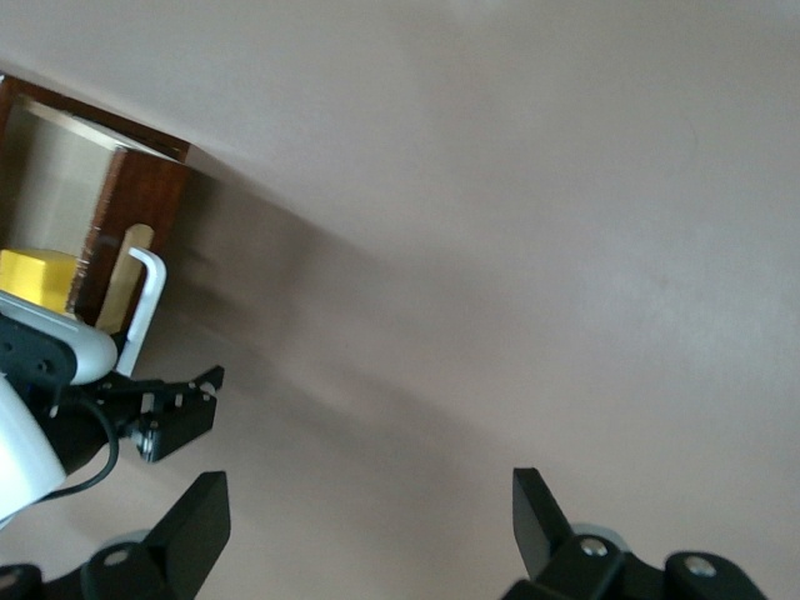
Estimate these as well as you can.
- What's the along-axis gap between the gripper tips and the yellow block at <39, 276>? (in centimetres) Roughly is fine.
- The approach-axis offset between the TCP and the yellow block at <39, 276> is 25 cm.
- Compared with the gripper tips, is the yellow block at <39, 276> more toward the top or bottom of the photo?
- The yellow block at <39, 276> is closer to the top edge than the gripper tips.
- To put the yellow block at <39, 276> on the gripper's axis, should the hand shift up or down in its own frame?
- For pointing at the yellow block at <39, 276>, the required vertical shift in the gripper's frame is up.
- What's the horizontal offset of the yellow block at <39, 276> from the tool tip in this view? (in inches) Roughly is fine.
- The left/right gap between the gripper fingers and the yellow block at <39, 276> measures 12 in left.
